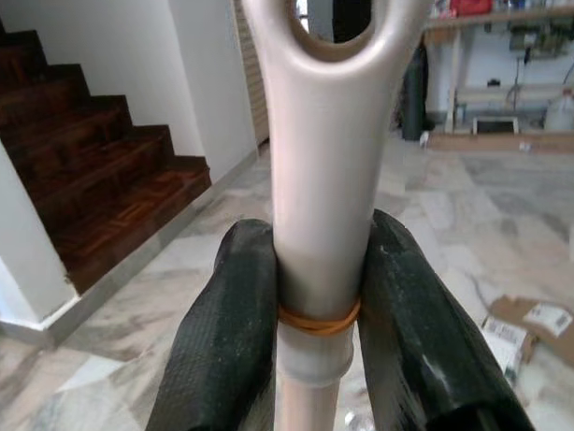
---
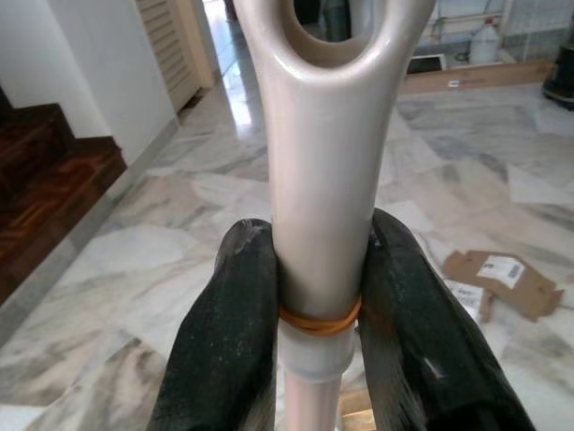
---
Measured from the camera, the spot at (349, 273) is 3.1 inches away.
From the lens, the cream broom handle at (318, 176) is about 2.6 inches away.
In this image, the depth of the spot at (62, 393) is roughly 38.3 inches.
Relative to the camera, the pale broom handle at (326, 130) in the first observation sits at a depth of 2.5 inches.
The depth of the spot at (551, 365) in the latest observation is 33.2 inches.
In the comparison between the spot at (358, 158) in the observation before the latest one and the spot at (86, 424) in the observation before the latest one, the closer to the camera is the spot at (358, 158) in the observation before the latest one.
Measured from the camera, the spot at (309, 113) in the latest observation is 2.4 inches away.
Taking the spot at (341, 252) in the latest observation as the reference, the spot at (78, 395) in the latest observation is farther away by 34.8 inches.
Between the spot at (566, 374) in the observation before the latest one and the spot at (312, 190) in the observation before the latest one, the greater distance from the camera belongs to the spot at (566, 374) in the observation before the latest one.
